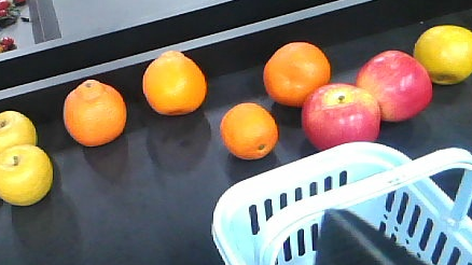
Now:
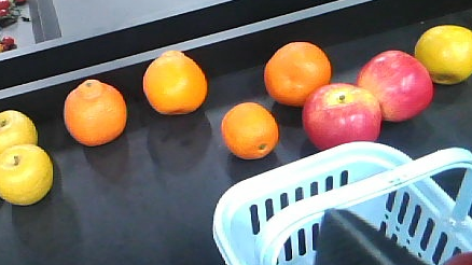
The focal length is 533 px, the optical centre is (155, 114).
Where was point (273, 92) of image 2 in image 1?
[272, 92]
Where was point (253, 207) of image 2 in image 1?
[253, 207]
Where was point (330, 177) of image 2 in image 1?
[329, 177]
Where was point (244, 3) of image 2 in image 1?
[243, 3]
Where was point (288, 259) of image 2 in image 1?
[287, 259]
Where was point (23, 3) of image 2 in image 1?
[22, 4]
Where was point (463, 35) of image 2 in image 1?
[463, 35]
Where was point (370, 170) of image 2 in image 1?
[369, 170]
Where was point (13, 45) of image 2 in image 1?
[13, 46]
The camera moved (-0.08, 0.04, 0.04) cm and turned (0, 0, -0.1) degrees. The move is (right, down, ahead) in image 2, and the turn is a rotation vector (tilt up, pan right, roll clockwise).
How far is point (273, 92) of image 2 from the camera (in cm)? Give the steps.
Same point in image 1: (272, 92)
Lens distortion: small
With the camera's turn undone = (272, 92) rotated by (0, 0, 0.1) degrees = (272, 92)
Disparity in x = 272 - 273 = -1 px, too small to triangulate
Estimated depth ~ 75.7 cm
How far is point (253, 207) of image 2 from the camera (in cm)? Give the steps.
Same point in image 1: (253, 207)
Lens distortion: small
With the camera's turn undone = (253, 207) rotated by (0, 0, 0.1) degrees = (253, 207)
Disparity in x = 253 - 253 = 0 px, too small to triangulate
Estimated depth ~ 52.7 cm
